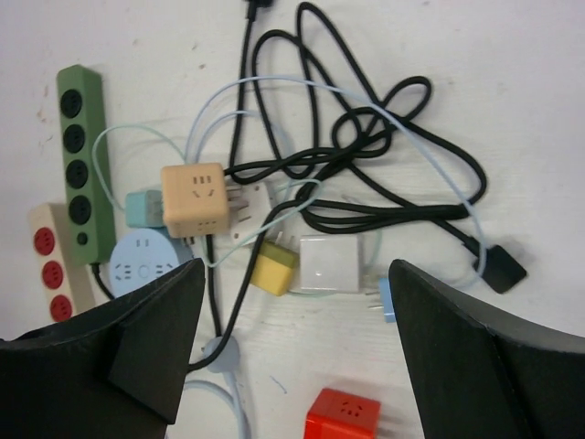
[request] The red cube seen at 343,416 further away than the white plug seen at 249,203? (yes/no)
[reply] no
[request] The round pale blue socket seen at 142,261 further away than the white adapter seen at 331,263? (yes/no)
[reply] yes
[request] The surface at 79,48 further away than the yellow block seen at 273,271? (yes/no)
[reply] yes
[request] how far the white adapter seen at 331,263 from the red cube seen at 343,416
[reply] about 13.2 centimeters
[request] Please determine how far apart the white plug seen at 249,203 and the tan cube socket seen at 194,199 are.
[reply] about 6.3 centimeters
